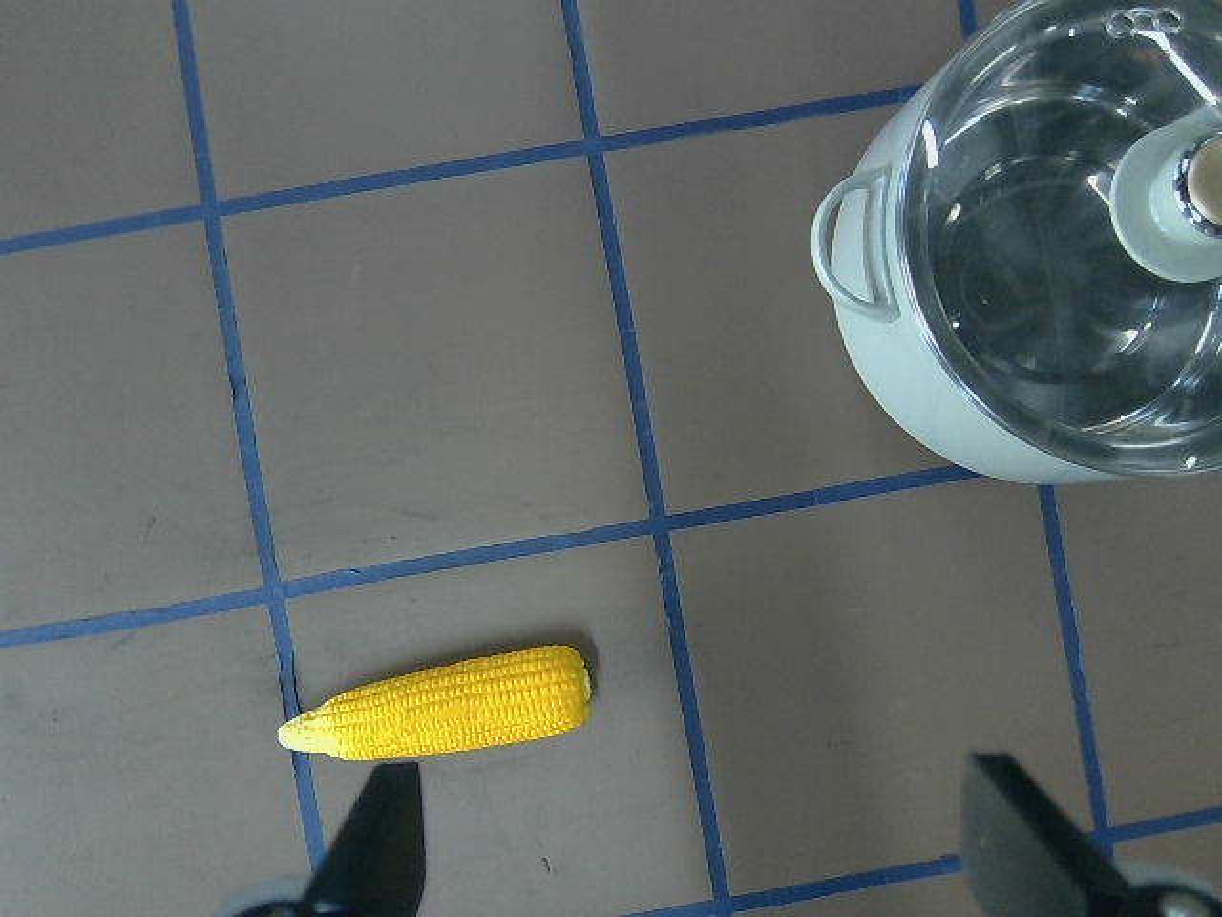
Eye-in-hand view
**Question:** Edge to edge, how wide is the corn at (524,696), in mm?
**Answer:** 46 millimeters.

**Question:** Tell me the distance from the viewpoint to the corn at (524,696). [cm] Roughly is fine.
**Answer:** 50 centimeters.

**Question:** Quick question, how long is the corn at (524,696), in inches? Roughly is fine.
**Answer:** 7 inches.

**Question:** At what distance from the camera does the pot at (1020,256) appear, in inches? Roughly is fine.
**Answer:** 19 inches.

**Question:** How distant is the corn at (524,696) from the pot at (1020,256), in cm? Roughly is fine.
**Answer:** 37 centimeters.

